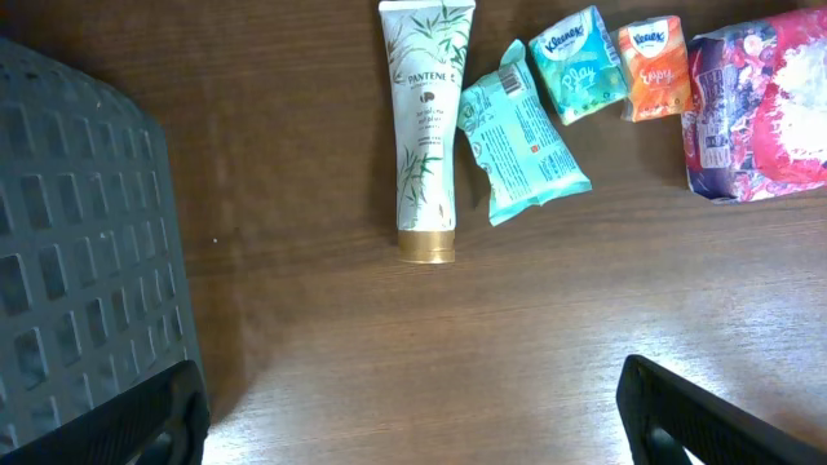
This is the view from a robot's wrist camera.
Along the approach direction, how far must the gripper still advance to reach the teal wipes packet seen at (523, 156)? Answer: 25.0 cm.
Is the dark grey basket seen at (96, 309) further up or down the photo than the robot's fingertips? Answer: Up.
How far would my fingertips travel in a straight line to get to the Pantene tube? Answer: 30.6 cm.
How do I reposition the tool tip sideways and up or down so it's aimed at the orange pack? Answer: Right by 18.6 cm, up by 6.5 cm.
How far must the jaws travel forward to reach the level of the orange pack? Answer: 29.1 cm.
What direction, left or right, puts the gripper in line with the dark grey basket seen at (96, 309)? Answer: Left.
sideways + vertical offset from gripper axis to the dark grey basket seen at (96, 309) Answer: Left by 18.6 cm, down by 7.5 cm.
